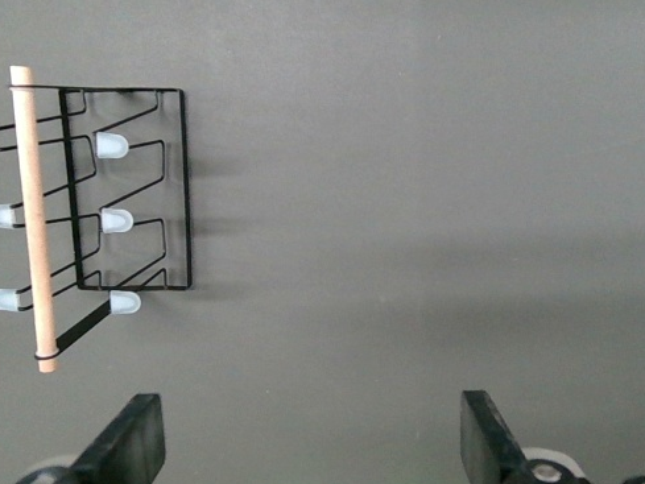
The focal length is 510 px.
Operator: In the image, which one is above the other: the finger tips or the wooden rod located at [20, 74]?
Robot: the wooden rod located at [20, 74]
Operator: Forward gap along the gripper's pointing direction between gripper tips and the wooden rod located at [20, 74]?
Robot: approximately 226 mm
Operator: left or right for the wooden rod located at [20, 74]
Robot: left
